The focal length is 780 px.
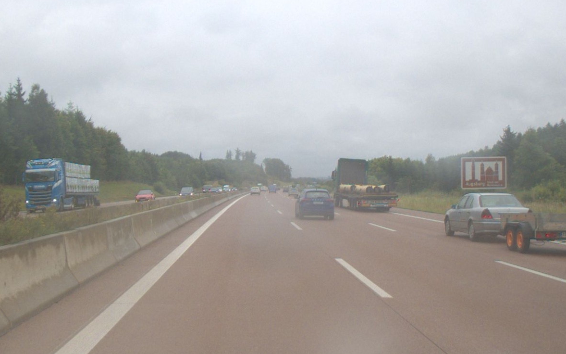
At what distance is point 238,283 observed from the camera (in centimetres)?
1268

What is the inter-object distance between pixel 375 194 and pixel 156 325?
137 feet

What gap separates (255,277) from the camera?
1351 centimetres

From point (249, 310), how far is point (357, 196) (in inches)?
1693

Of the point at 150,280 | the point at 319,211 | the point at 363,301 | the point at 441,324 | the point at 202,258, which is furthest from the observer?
the point at 319,211

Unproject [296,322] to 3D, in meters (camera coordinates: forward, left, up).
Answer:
(8.94, -0.15, -1.59)

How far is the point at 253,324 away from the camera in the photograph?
8776mm

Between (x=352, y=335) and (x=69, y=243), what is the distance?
5.46 metres

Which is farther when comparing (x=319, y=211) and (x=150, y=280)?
(x=319, y=211)

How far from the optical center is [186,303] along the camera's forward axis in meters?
10.2

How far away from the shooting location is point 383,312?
379 inches

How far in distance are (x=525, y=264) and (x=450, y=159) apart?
1420 inches

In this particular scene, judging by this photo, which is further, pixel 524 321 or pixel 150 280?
pixel 150 280

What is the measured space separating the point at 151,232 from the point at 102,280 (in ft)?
28.9

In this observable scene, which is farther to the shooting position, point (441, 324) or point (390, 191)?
point (390, 191)

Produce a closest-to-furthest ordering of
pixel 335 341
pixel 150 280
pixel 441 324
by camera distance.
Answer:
pixel 335 341 → pixel 441 324 → pixel 150 280

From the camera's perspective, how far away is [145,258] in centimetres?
1673

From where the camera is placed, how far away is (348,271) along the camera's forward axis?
1439 centimetres

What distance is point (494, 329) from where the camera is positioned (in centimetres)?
871

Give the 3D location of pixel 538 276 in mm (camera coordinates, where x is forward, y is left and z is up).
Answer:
(13874, -4524, -1688)

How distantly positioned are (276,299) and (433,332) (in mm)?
2844

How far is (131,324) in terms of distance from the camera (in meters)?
8.60

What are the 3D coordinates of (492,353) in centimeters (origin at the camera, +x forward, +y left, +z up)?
(742, -199, -160)
